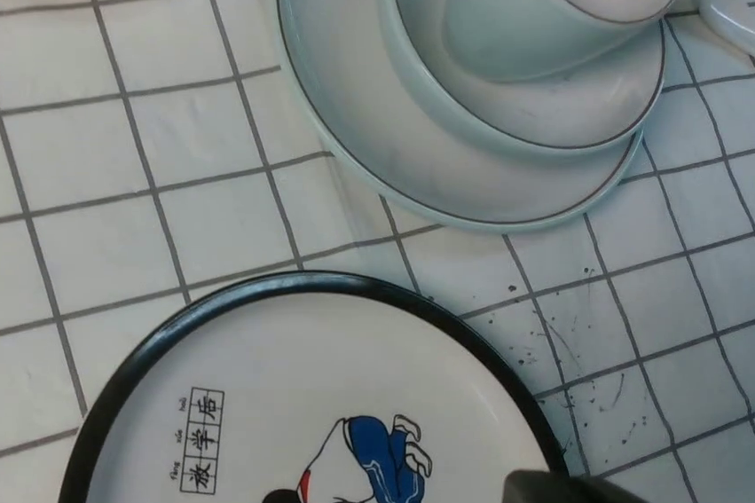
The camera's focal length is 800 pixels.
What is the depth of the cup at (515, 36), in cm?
30.7
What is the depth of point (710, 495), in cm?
34.5
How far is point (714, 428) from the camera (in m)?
0.355
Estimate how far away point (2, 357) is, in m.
0.271
